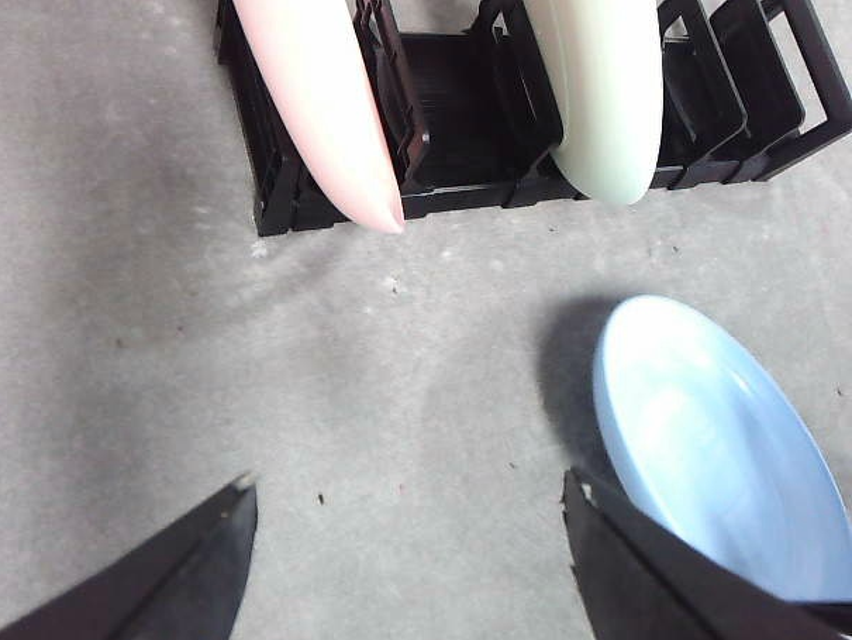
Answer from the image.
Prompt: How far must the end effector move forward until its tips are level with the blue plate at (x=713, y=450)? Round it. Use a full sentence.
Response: The forward offset of the blue plate at (x=713, y=450) from the gripper's fingertips along the approach axis is 10 in.

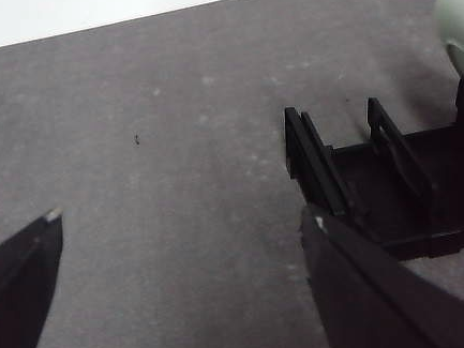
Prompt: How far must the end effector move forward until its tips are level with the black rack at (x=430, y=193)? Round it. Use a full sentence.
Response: The forward offset of the black rack at (x=430, y=193) from the gripper's fingertips along the approach axis is 8 in.

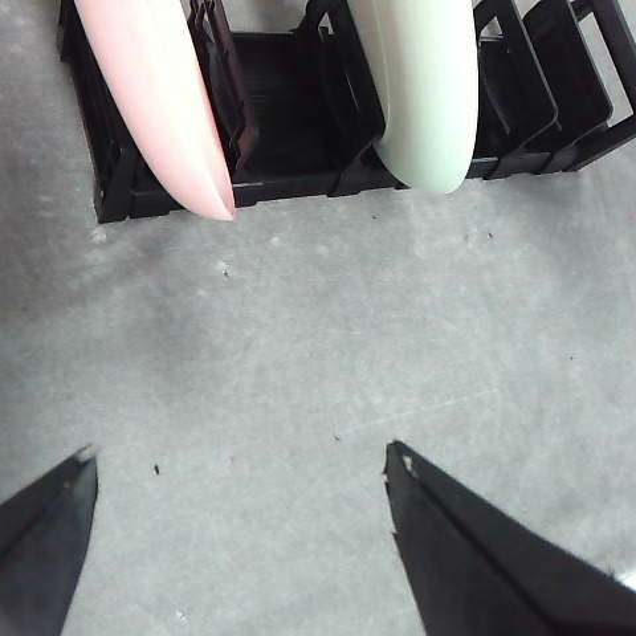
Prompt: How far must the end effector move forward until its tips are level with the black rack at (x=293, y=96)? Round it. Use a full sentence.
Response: The forward offset of the black rack at (x=293, y=96) from the gripper's fingertips along the approach axis is 13 in.

